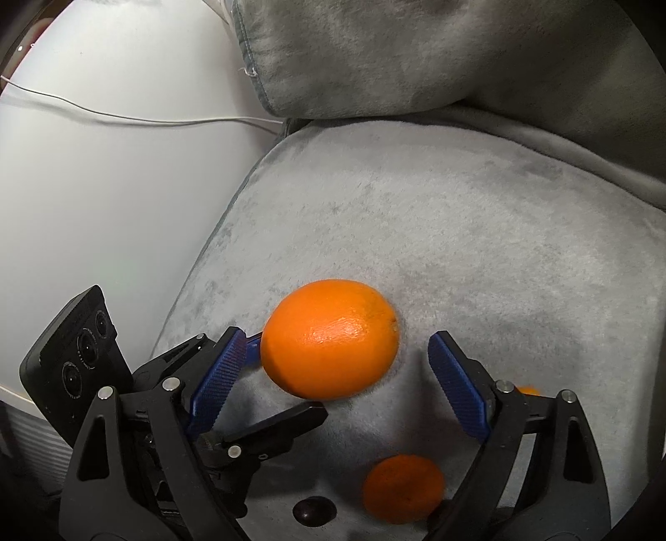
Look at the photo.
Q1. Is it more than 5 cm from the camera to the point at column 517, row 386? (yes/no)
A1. Yes.

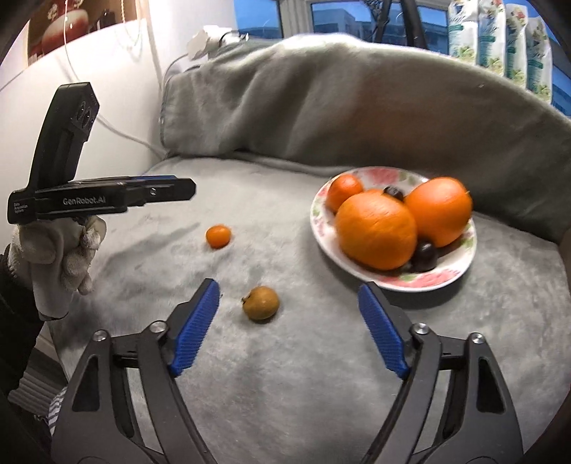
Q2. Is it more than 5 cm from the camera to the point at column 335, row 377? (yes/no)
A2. Yes.

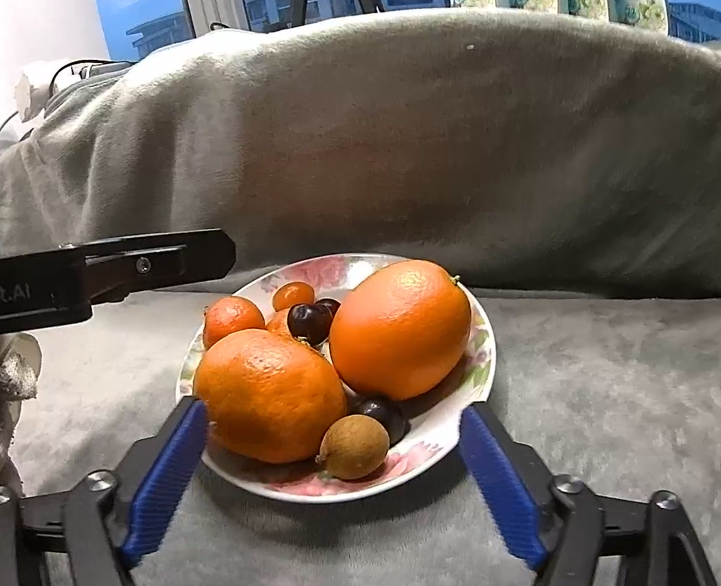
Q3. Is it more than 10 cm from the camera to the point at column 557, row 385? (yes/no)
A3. Yes.

